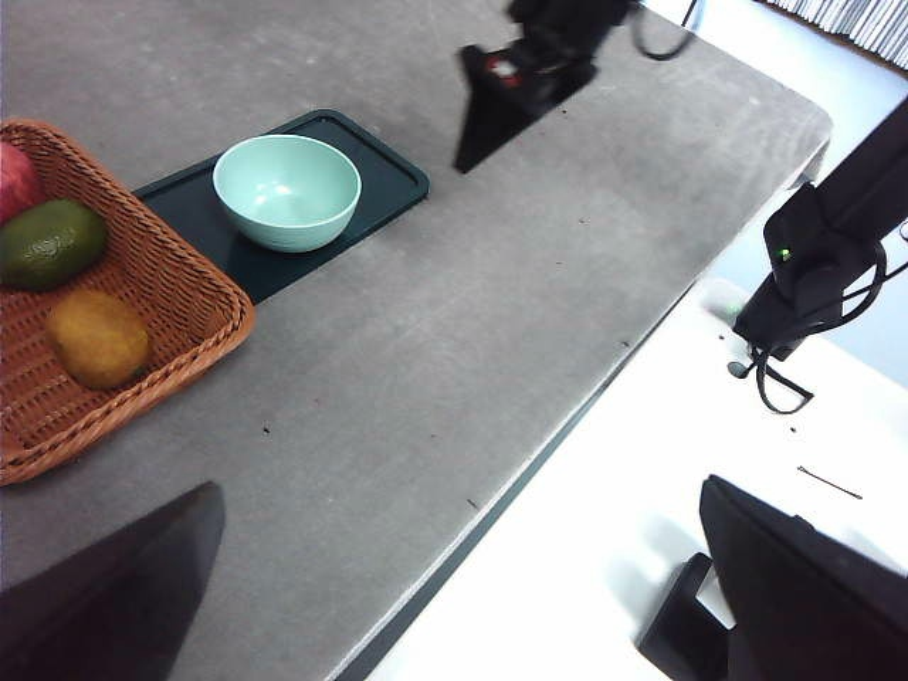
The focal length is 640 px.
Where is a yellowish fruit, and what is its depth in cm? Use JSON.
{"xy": [98, 336], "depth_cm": 42.4}
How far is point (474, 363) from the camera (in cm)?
54.1
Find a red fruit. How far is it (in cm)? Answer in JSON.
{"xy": [14, 179], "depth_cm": 46.9}
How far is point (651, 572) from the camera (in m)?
0.464
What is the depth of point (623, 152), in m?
0.779
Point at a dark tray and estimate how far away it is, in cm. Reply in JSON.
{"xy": [385, 165], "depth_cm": 67.3}
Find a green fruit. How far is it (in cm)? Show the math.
Pixel: (51, 243)
Opposite edges: (53, 200), (53, 287)
Span in pixels = 287 - 200 = 87 px
Physical span ≈ 6.3 cm
Distance = focal length × physical span / span in pixels = 640 × 6.3 / 87 = 46.3 cm
